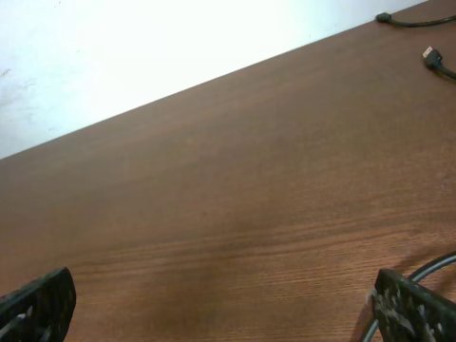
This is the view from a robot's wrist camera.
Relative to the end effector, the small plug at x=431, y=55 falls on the right.
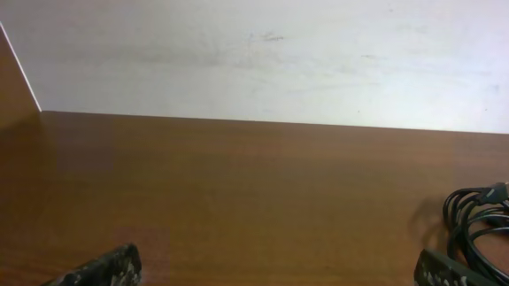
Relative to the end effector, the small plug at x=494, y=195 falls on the right.
